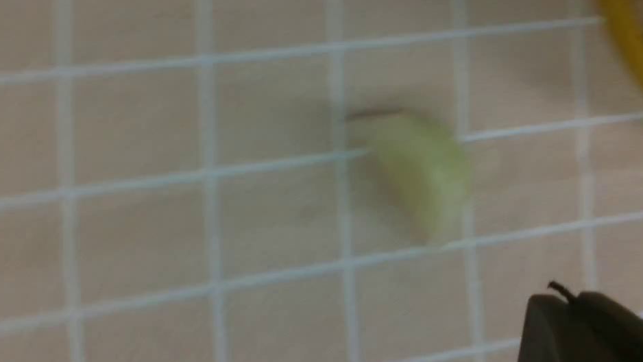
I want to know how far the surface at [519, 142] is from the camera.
About 0.242 meters
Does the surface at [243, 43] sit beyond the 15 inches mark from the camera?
Nope
